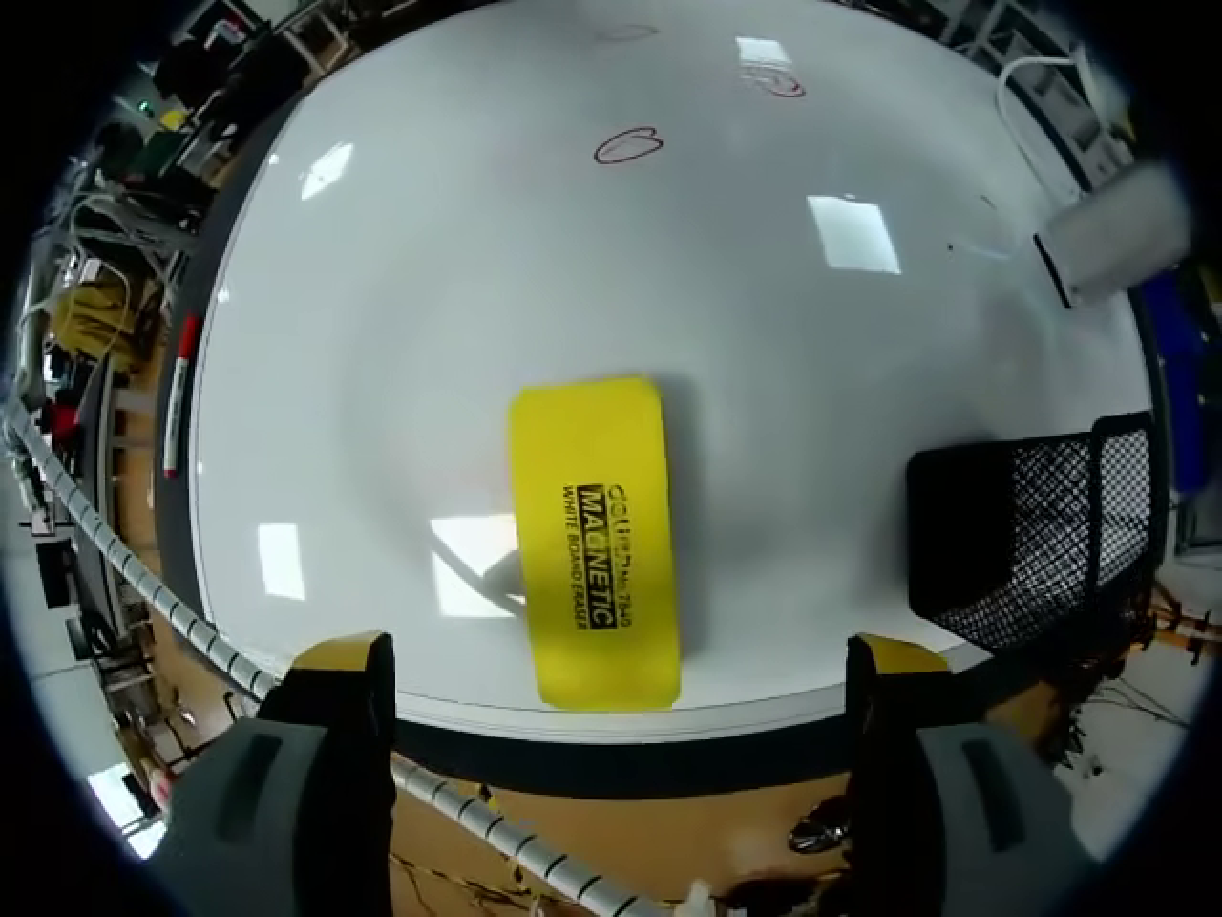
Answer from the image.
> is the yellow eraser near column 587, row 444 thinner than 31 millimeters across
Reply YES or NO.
NO
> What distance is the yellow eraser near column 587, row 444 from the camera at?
about 123 millimeters
